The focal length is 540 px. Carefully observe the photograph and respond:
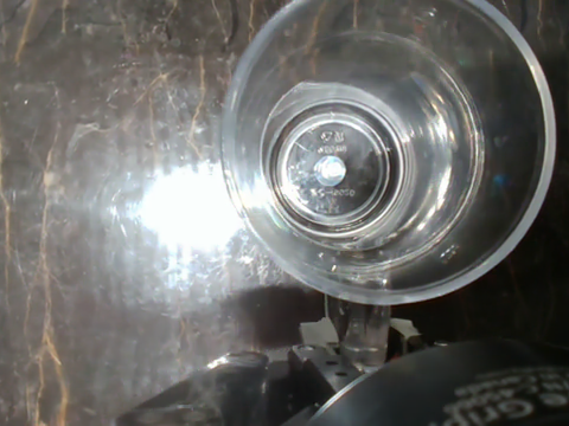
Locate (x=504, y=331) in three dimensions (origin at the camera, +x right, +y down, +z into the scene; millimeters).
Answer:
(113, 61, 282)

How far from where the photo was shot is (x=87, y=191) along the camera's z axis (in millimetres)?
273

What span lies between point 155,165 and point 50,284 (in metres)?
0.082

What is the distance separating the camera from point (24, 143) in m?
0.271

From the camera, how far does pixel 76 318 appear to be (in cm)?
27.3

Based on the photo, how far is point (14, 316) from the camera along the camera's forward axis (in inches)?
10.69

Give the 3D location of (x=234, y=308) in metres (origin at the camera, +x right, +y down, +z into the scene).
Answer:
(-0.026, 0.049, 0.277)

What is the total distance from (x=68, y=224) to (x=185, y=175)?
0.065 m

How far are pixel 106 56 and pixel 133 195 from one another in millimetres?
73

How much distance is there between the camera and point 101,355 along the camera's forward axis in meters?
0.274

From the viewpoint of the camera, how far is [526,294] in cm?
28.3

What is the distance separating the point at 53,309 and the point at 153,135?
103mm

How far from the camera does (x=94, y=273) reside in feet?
0.897

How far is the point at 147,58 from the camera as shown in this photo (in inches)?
10.78

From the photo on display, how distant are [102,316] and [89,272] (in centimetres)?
2.4

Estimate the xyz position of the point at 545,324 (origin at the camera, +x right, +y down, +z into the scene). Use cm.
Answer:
(13.4, 5.8, 28.3)

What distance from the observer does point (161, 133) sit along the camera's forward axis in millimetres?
274

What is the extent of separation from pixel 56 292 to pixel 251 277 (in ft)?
0.331
